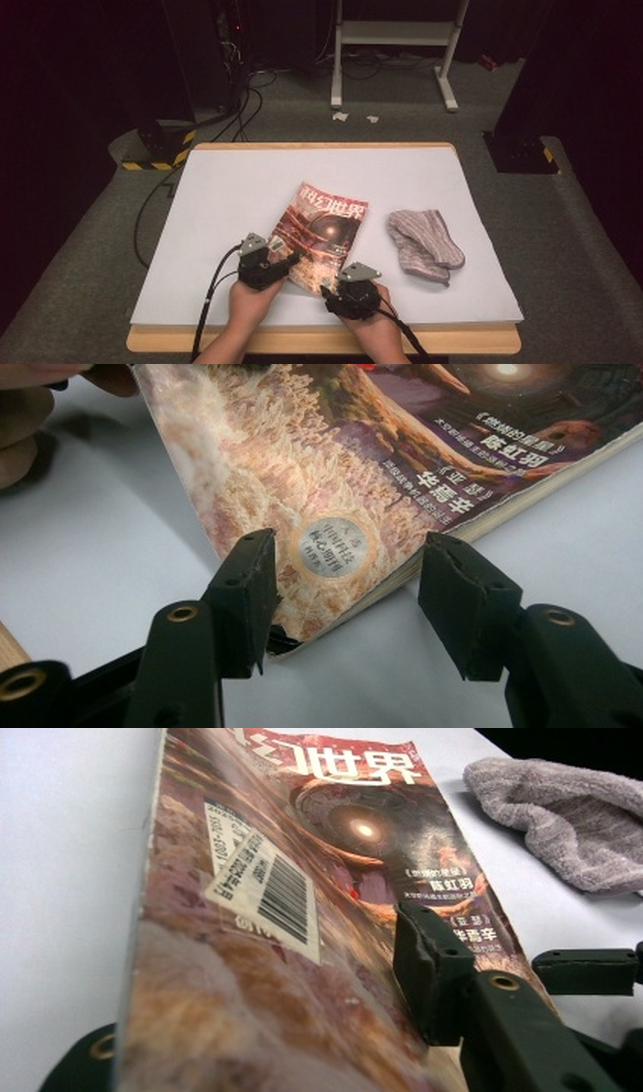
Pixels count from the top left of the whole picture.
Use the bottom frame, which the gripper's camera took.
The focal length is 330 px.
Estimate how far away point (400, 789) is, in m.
0.24
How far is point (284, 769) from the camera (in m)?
0.22
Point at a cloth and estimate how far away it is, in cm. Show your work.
Location: (560, 812)
Edge pixels: (546, 863), (565, 764)
Size in pixels = sqrt((565 - 546)^2 + (863 - 764)^2) = 101 px
True size: about 7.6 cm
Distance = focal length * true size / size in pixels = 330 * 7.6 / 101 = 24.8 cm
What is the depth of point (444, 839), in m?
0.21
